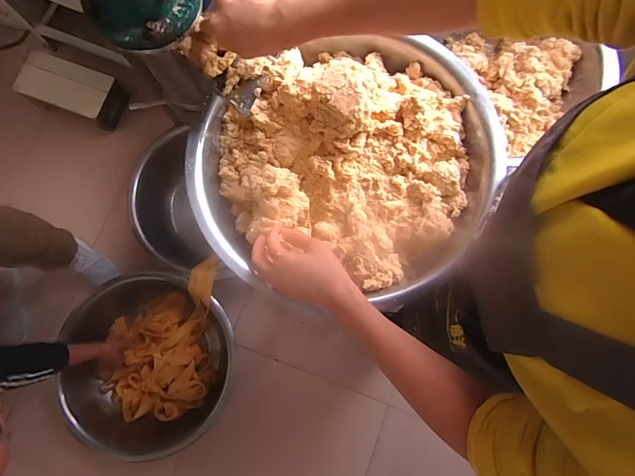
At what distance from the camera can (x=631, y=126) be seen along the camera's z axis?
0.656ft

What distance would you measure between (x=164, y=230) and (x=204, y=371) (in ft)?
1.632

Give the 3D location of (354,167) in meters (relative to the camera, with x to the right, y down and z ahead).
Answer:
(0.054, -0.103, 0.532)

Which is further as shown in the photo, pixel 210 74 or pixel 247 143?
pixel 247 143

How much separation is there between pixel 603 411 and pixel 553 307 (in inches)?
2.25

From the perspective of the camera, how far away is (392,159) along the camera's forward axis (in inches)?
21.11

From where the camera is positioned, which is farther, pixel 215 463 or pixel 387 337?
pixel 215 463

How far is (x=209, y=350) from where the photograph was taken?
1.285 metres

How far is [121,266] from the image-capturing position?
4.190 feet

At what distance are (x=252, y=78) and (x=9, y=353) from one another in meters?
0.876

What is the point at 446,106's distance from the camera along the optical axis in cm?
55.2

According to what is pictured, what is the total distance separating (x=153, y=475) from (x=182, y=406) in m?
0.305

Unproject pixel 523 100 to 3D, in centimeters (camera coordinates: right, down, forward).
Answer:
(41.6, -27.8, 74.0)

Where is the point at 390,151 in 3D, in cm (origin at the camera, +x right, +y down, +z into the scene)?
(10.7, -12.8, 53.6)

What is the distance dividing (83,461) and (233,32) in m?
1.451

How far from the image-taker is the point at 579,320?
0.204 metres

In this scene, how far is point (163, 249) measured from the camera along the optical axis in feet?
3.874

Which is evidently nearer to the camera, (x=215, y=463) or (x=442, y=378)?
(x=442, y=378)

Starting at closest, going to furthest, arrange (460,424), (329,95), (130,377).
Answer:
(460,424) < (329,95) < (130,377)

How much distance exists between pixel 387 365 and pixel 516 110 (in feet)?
2.006

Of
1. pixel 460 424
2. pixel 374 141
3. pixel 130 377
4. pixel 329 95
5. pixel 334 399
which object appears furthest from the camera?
pixel 334 399

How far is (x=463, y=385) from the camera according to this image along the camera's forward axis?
1.215 feet

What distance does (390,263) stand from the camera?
20.83 inches
